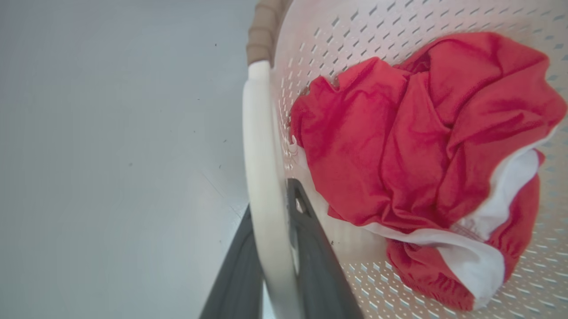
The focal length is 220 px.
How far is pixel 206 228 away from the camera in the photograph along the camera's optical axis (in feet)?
0.772

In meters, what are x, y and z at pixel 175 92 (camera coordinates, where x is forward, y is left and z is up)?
(0.234, 0.115, 0.065)

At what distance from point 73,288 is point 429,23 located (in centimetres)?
42.7

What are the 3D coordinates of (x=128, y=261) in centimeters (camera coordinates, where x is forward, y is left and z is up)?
(23.3, 16.9, -12.1)

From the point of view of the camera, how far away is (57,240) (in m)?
0.223

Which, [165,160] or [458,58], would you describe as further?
[165,160]

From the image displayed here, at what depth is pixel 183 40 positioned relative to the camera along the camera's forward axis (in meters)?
0.233

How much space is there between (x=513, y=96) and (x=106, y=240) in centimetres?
39.2

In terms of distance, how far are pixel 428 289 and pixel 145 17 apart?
0.370 metres

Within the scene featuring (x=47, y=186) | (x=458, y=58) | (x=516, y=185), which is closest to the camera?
(x=516, y=185)

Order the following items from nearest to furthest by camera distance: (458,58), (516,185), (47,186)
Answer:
(516,185) < (458,58) < (47,186)

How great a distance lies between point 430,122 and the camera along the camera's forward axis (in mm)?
174

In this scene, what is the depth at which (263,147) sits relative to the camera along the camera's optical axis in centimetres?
6.7

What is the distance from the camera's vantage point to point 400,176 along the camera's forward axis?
0.619 ft

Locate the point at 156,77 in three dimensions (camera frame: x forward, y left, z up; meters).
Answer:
(0.233, 0.137, 0.082)

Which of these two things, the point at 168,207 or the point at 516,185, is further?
the point at 168,207

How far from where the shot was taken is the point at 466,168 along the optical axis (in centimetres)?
15.3

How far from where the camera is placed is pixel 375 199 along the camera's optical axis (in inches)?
7.56

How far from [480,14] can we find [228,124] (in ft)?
0.768

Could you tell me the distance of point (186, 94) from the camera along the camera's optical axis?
0.234 m

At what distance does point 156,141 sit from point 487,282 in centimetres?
30.1

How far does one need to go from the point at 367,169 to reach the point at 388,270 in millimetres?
93
